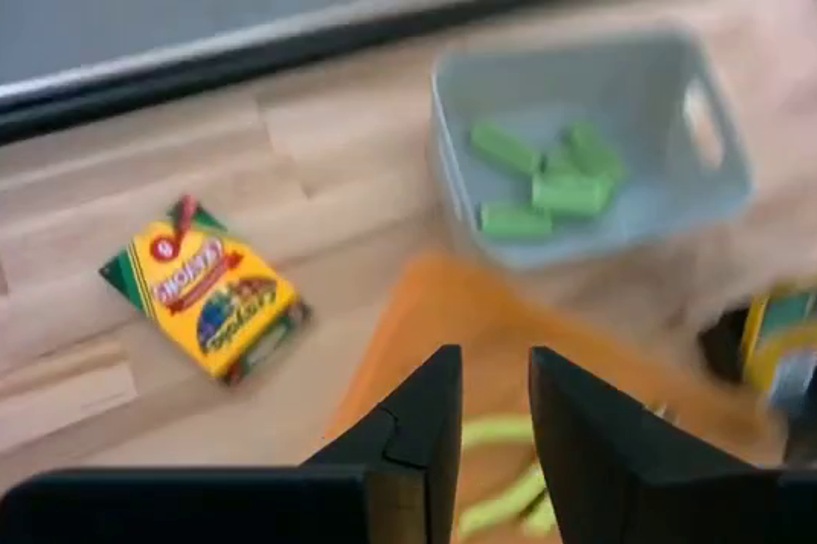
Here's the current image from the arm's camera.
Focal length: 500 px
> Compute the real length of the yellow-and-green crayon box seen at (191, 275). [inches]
Estimated 4.2 inches.
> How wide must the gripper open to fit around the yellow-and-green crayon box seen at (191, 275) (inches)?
2.8 inches, roughly.
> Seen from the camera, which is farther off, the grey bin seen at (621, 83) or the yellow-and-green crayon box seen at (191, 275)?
I'd go with the grey bin.
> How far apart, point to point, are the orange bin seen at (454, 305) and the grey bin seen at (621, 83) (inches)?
It's about 8.6 inches.
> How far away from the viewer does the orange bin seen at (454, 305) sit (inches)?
14.1 inches from the camera.
